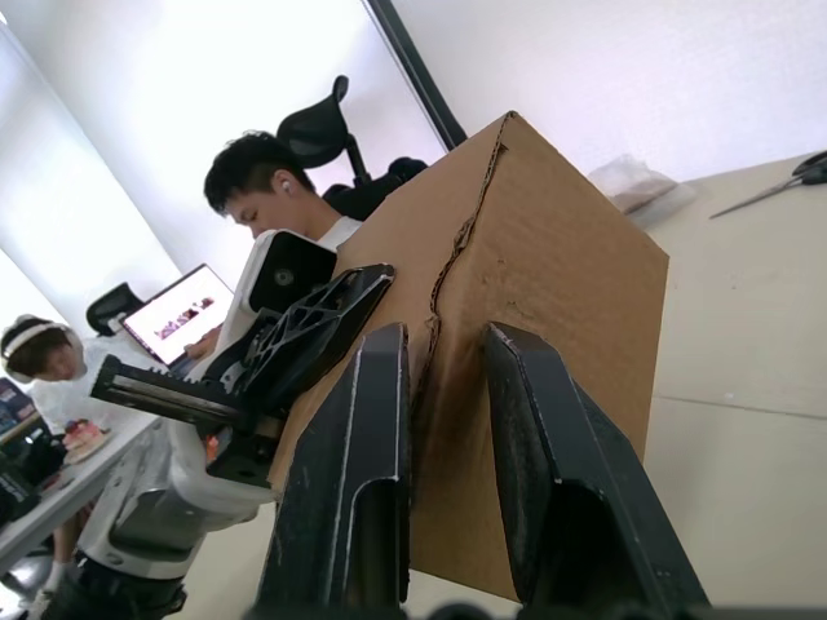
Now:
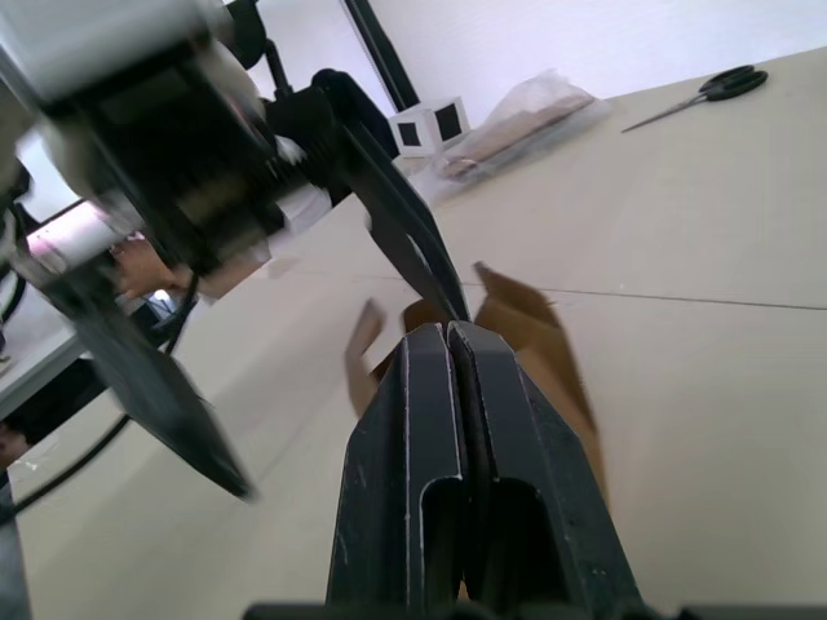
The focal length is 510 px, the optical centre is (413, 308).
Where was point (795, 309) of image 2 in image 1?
out of view
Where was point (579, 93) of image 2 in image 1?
[659, 178]
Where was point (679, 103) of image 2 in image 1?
[771, 188]
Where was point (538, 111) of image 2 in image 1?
[616, 198]
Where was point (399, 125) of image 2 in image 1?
hidden
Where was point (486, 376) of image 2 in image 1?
on the gripper
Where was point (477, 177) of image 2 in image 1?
hidden
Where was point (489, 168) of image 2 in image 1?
hidden
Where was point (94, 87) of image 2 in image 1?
moved
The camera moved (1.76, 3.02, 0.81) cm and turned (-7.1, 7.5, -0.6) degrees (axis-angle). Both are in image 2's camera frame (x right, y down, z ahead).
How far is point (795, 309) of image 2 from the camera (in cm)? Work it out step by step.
In image 1: out of view, so can't triangulate
Depth by eye ≈ 25.1 cm
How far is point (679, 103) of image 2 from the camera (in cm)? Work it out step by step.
In image 1: (771, 188)
Lens distortion: small
Without the rotation = (771, 188) rotated by (7.1, -7.5, 0.6) degrees = (691, 135)
Shift in y = 135 - 103 = 32 px
Pixels from centre = 135 - 308 = -173 px
Depth = (focal length * move down - pixels from centre * move ahead) / shift = (510 * 3.02 - (-173) * 0.81) / 32 = (1540.2 - (-140.13)) / 32 = 1680.33 / 32 = 52.5 cm
